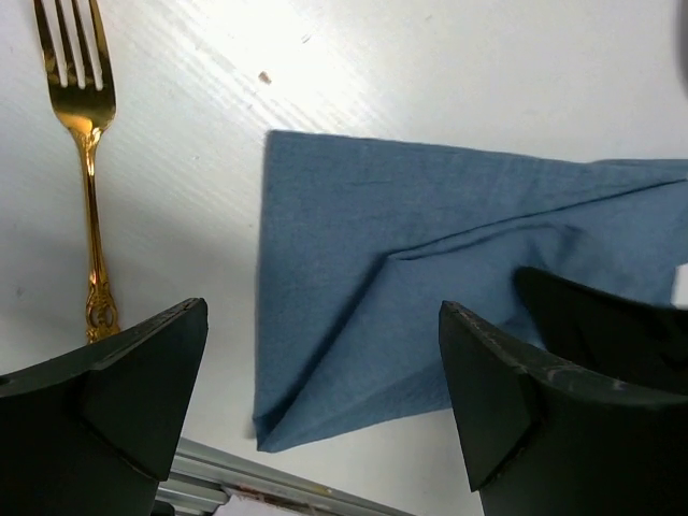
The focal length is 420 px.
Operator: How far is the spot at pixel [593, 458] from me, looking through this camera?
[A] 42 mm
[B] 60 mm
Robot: B
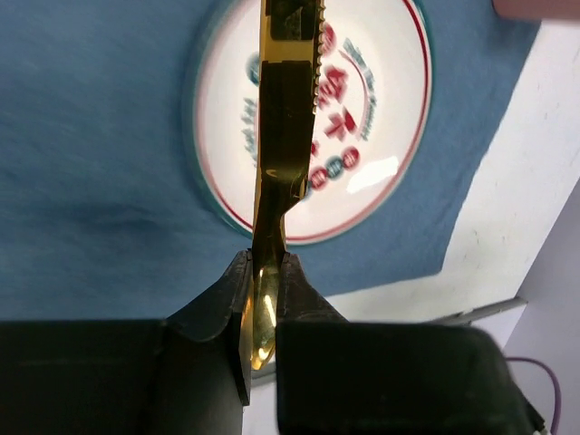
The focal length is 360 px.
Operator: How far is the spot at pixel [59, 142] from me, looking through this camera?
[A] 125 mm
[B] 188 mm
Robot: B
